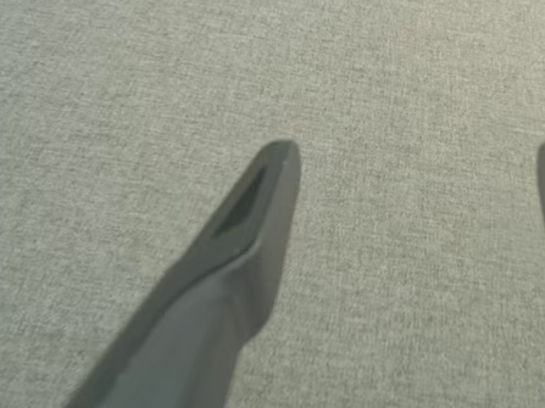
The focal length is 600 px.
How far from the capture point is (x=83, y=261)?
18.7cm

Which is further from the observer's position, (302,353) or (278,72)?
(278,72)

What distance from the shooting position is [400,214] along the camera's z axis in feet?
0.639

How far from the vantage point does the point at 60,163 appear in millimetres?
205

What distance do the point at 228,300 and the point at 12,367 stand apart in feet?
0.374

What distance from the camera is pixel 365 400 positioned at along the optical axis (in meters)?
0.167

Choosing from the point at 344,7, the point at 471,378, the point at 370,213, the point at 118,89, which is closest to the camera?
the point at 471,378

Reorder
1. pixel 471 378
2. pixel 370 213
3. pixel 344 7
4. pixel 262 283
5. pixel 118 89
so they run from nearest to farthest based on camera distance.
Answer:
1. pixel 262 283
2. pixel 471 378
3. pixel 370 213
4. pixel 118 89
5. pixel 344 7

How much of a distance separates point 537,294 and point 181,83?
146 millimetres

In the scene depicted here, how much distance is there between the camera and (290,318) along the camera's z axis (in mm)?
178

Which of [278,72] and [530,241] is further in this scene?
[278,72]

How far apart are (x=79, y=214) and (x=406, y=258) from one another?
0.101 meters

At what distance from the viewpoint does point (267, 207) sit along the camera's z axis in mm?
90

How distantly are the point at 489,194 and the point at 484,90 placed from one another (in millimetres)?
54

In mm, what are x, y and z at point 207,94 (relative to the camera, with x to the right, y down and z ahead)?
(-23, -41, 223)

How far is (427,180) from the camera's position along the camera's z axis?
0.665ft

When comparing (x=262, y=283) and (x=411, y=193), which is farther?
(x=411, y=193)

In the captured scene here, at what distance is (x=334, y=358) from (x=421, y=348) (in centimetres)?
2.5

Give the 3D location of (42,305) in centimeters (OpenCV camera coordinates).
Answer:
(-6.1, 2.7, 18.1)

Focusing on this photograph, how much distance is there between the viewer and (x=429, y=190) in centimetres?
20.0

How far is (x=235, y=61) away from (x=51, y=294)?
0.106 metres

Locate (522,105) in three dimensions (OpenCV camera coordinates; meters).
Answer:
(0.101, -0.040, 0.225)

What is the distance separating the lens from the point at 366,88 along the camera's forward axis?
228 mm
